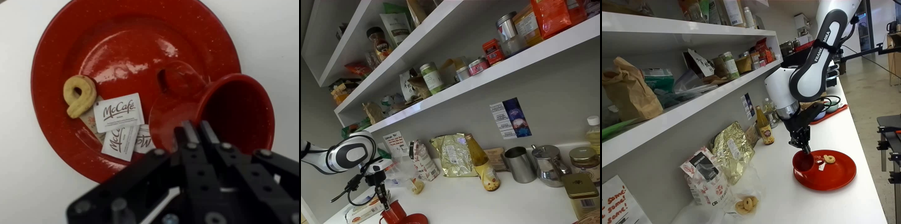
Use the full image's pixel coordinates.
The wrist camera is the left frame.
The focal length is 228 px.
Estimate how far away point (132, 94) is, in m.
0.30
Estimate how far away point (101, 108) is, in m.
0.30
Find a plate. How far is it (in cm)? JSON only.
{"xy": [127, 40], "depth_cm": 28.6}
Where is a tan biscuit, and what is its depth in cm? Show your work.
Position in the image: (87, 95)
Opposite edges: (76, 75), (84, 113)
Span in the image = sqrt((84 - 76)**2 + (113 - 75)**2) = 39 px
True span ~ 4.9 cm
Depth = focal length * true span / span in the image = 228 * 4.9 / 39 = 28.6 cm
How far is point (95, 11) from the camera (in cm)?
26.6
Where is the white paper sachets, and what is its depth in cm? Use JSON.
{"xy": [119, 112], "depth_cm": 30.0}
